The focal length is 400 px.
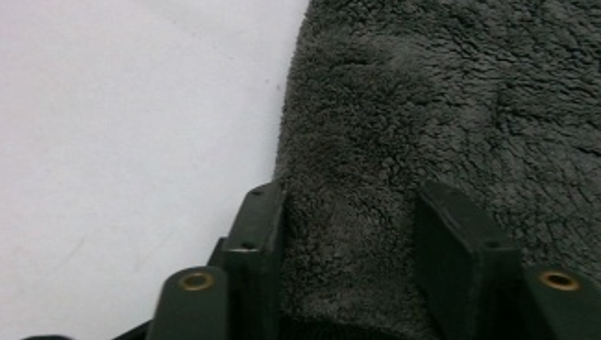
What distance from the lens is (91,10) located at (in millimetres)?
163

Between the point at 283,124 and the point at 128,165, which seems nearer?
the point at 283,124

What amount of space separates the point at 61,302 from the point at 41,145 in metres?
0.053

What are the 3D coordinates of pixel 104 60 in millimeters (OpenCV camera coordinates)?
(-71, -40, 151)

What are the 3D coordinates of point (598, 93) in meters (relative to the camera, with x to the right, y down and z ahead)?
(0.089, -0.023, 0.116)

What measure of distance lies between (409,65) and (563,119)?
0.047 m

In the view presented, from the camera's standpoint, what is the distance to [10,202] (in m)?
0.122

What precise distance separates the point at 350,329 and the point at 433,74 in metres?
0.070

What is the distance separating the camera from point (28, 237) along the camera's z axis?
0.385 feet

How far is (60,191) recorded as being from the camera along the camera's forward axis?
125 millimetres

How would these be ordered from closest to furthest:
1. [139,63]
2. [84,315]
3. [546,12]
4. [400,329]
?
[400,329]
[84,315]
[546,12]
[139,63]

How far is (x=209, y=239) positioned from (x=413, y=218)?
0.060 meters

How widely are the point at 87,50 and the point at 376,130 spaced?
11.6 cm

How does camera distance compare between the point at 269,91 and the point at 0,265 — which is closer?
the point at 0,265

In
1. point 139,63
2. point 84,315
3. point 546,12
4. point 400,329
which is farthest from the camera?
point 139,63

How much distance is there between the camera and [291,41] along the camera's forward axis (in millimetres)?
158

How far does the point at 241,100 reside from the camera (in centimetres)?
14.3

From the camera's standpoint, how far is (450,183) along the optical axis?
3.79 inches

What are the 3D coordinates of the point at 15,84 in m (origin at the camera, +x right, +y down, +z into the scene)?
(-0.099, -0.030, 0.144)

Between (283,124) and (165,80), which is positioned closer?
(283,124)

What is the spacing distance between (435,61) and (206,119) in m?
0.076

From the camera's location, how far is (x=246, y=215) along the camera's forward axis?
8.1 cm

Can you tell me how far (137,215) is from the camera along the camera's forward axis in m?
0.122
